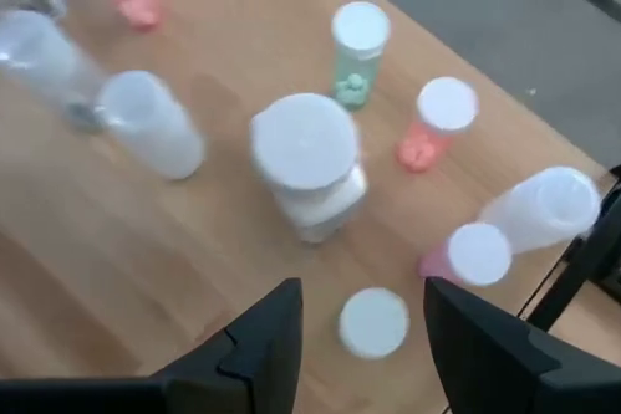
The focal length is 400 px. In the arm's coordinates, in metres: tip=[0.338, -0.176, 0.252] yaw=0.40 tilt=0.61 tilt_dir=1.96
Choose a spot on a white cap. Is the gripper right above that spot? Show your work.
White cap: at (375, 316)
Where the gripper would land: (358, 304)
Error right in the picture: about 0.007 m
Error up in the picture: about -0.005 m
Picture right, in the arm's axes = (cos(yaw), sin(yaw)) = (cos(0.40), sin(0.40)) = (0.921, 0.389)
Picture up, in the arm's axes = (-sin(yaw), cos(yaw)) = (-0.389, 0.921)
Move = error right * picture right + error up * picture up = 0.007 * (0.921, 0.389) + (-0.005) * (-0.389, 0.921) = (0.008, -0.002) m
Goal = tip + move = (0.338, -0.176) + (0.008, -0.002) = (0.346, -0.178) m
Length of the move = sqrt(0.008^2 + (-0.002)^2) = 0.008 m
Lined up (within 0.02 m)? 0.008 < 0.02, so yes
